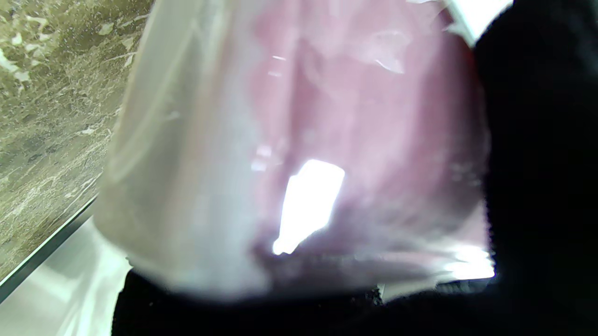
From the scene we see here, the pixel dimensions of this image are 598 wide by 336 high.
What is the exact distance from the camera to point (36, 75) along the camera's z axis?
18.3 cm

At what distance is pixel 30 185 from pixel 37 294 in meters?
0.29

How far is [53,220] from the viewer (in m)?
0.38

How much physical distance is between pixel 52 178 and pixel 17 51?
0.625ft

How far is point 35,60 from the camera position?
174mm

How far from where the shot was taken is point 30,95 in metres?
0.19

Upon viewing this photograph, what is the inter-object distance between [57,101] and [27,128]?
0.03 metres

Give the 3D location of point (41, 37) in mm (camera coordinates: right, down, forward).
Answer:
(-166, -87, 166)

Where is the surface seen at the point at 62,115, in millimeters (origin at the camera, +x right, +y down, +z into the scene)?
(-214, -48, 237)

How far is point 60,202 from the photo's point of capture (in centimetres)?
35.5

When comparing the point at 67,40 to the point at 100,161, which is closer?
the point at 67,40

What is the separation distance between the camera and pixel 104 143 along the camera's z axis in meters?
0.34

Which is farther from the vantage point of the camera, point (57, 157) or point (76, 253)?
point (76, 253)

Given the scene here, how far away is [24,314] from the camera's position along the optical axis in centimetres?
40.8

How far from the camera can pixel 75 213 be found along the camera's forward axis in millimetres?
431

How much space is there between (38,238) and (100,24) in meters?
0.35

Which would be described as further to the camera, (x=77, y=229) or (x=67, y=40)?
(x=77, y=229)
